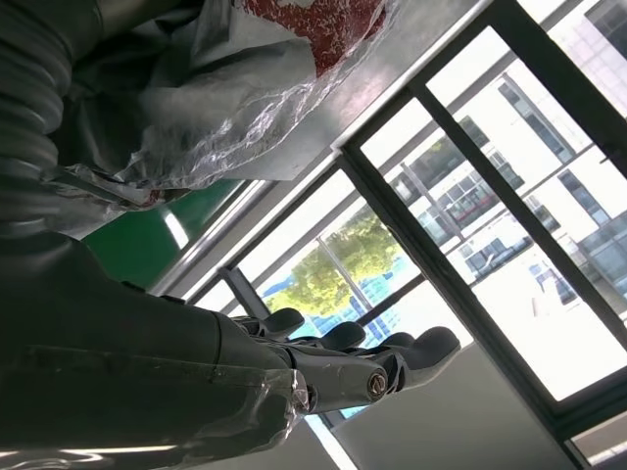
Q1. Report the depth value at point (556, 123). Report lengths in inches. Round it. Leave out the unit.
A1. 66

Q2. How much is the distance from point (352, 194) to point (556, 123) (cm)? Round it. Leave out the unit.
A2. 94

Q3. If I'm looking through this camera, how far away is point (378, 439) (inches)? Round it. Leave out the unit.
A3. 76

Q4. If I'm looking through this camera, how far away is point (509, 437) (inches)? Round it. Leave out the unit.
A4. 68

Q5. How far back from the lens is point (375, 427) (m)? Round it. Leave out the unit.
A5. 1.93

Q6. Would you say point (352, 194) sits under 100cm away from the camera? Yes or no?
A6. no

